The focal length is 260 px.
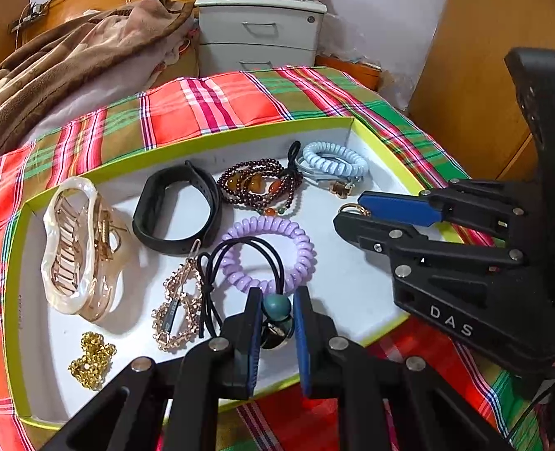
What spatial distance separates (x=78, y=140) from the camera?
0.641ft

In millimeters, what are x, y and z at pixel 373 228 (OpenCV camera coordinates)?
(53, 2, 134)

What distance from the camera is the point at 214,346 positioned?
0.243ft

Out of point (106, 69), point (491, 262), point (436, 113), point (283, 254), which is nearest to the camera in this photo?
point (491, 262)

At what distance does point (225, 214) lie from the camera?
0.535ft

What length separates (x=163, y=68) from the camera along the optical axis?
0.572 meters

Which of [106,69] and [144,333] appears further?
[106,69]

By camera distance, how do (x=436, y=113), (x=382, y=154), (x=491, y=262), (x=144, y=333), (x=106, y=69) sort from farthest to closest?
(x=436, y=113)
(x=106, y=69)
(x=382, y=154)
(x=144, y=333)
(x=491, y=262)

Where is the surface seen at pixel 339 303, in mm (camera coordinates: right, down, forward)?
(35, 44, 137)

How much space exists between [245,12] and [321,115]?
627 mm

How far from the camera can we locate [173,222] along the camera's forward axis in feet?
0.508

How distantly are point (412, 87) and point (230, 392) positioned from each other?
4.950ft

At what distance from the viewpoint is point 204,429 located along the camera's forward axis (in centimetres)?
4.3

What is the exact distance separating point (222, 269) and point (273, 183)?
6.9 centimetres

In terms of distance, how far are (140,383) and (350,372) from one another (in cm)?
6.1

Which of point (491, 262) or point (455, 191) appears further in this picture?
point (455, 191)

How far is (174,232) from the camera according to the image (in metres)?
0.151

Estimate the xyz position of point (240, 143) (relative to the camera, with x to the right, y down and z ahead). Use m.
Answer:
(-0.027, -0.059, 0.176)

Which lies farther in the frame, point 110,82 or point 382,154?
point 110,82

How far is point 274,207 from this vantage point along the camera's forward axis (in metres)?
0.168

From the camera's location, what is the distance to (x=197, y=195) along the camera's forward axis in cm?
17.0

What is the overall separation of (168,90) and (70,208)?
18.6 centimetres

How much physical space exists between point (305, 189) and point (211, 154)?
0.072 m
